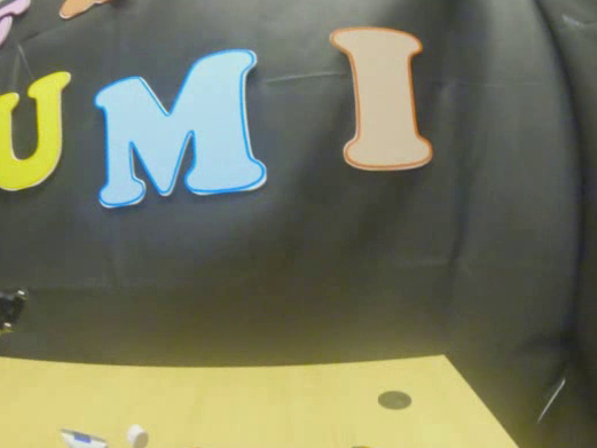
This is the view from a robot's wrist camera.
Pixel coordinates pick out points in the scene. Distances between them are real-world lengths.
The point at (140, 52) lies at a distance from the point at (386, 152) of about 54 centimetres.
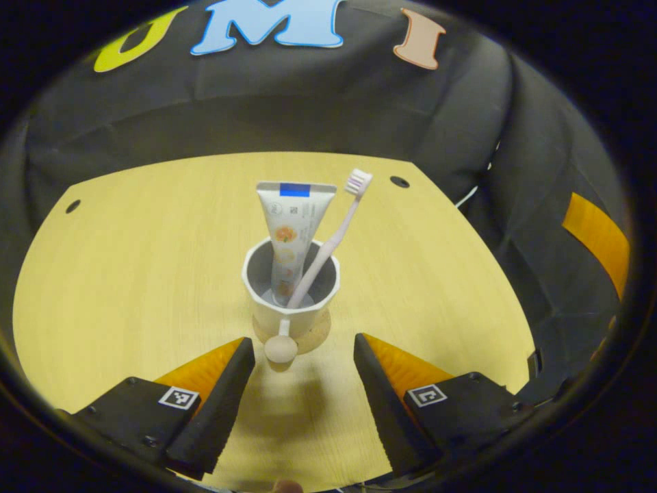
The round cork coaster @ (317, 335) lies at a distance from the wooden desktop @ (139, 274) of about 27 centimetres.
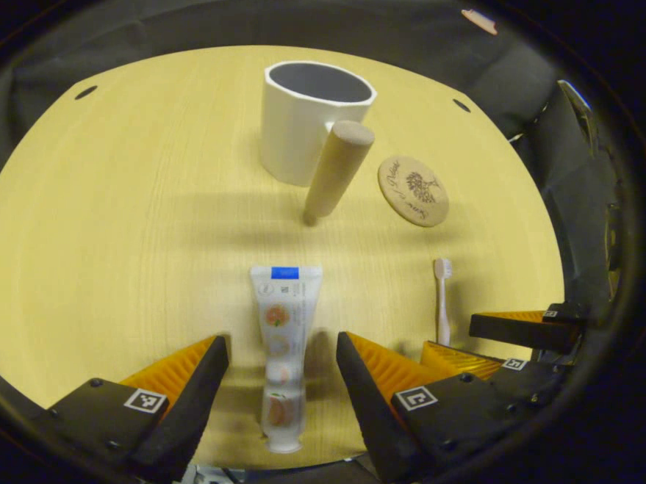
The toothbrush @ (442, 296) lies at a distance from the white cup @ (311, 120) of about 21 centimetres.
